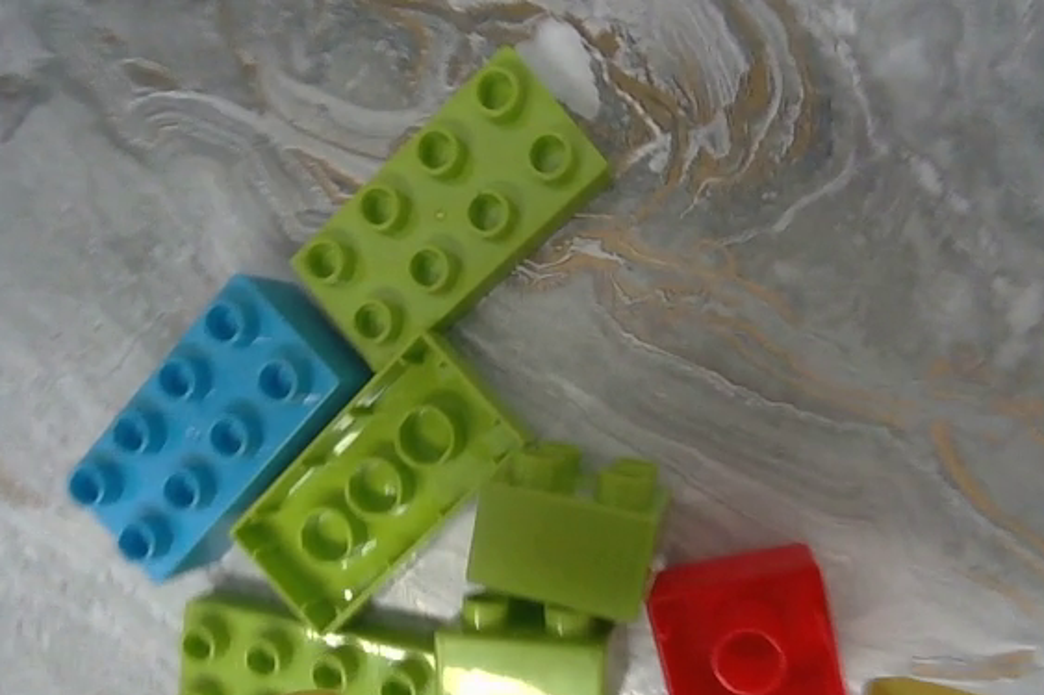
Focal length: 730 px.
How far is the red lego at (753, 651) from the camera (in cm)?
13.2
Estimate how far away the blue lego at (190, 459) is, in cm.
15.4
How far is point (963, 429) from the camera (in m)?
0.14
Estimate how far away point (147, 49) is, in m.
0.16
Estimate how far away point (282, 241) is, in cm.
16.2
